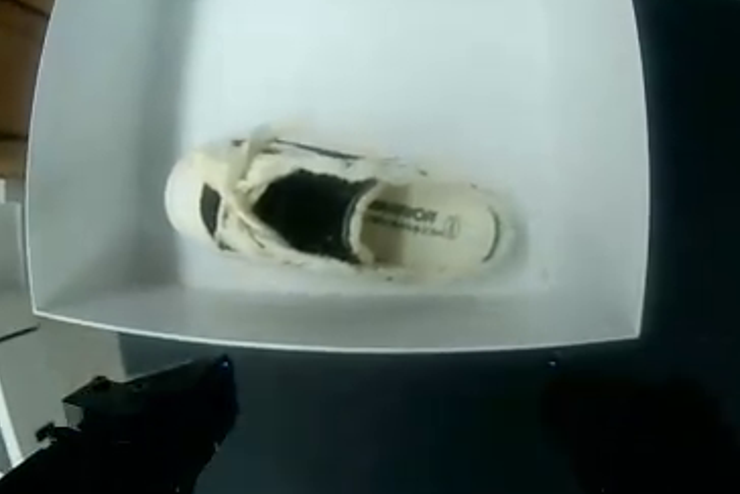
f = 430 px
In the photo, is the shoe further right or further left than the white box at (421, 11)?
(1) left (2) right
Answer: 1
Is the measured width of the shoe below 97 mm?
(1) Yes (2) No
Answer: 1
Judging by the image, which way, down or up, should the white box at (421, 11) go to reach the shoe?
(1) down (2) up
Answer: 1
